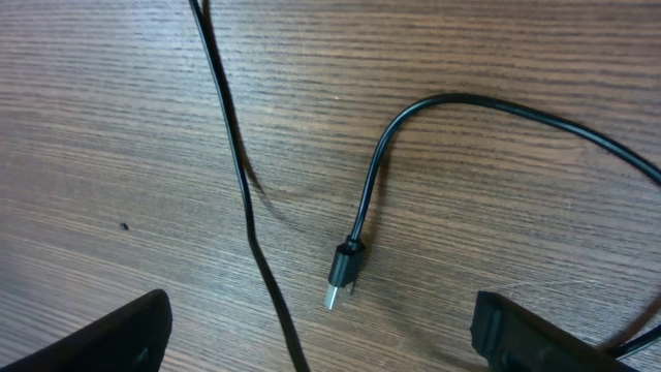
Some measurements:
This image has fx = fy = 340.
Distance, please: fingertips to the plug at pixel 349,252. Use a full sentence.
The gap between the jaw tips and the plug at pixel 349,252 is about 42 mm.
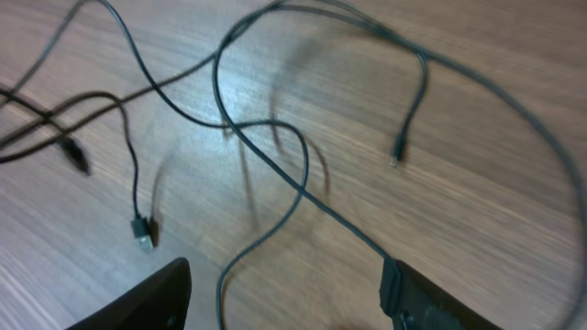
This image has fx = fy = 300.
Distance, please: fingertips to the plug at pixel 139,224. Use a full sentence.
The gap between the jaw tips and the plug at pixel 139,224 is about 219 mm.
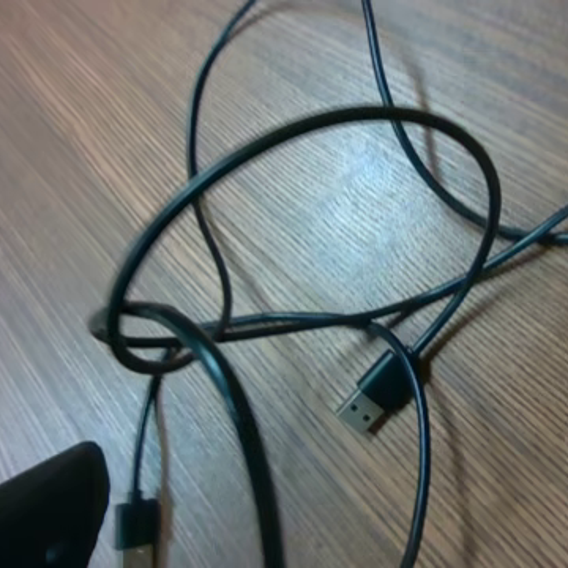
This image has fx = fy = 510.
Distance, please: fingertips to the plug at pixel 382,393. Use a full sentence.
The gap between the jaw tips and the plug at pixel 382,393 is about 80 mm.
